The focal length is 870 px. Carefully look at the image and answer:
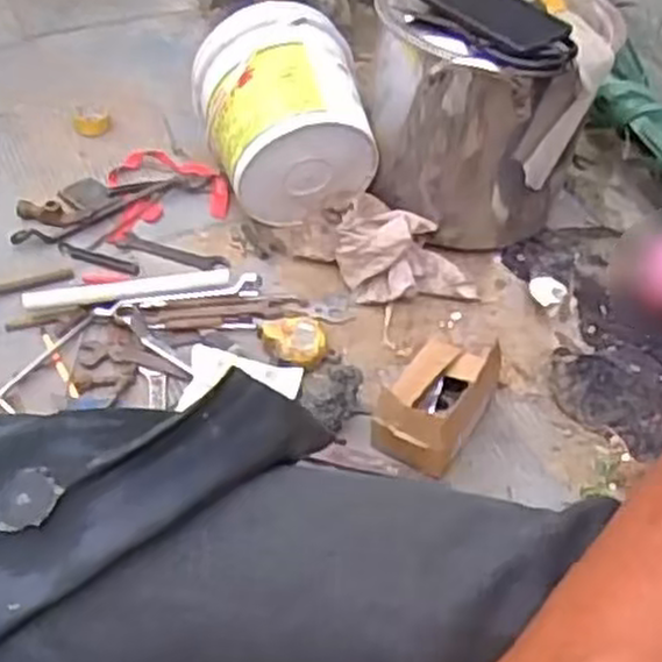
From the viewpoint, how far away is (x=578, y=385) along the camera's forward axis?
957 millimetres

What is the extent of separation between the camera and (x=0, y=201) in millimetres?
1056

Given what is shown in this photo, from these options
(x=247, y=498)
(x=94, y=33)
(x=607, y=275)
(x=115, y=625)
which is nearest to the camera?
(x=115, y=625)

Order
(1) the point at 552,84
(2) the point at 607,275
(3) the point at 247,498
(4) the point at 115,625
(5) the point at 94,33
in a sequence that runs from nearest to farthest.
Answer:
1. (4) the point at 115,625
2. (3) the point at 247,498
3. (1) the point at 552,84
4. (2) the point at 607,275
5. (5) the point at 94,33

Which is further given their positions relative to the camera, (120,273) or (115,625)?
(120,273)

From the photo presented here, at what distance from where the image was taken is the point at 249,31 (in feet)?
3.320

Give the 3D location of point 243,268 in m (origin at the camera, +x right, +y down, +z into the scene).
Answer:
(-0.105, -0.075, 1.033)

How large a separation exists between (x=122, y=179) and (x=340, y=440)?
0.473 m

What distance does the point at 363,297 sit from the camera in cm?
102.0

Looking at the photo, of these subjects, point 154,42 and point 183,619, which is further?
point 154,42

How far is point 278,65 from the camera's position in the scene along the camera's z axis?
3.336 feet

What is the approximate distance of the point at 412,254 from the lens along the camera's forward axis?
102.7 cm

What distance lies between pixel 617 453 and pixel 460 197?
0.372 meters

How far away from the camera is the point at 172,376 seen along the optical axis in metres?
0.921

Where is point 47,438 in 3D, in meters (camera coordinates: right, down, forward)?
(-0.094, 0.036, 0.282)

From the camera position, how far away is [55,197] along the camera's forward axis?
1.092m

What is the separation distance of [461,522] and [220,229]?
2.577 feet

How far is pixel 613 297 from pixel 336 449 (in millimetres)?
392

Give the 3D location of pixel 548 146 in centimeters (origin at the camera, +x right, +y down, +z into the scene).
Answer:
(23.3, -20.0, 96.8)

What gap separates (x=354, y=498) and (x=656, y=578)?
0.342 feet

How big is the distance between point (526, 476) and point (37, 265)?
0.582 m

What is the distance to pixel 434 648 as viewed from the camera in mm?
300
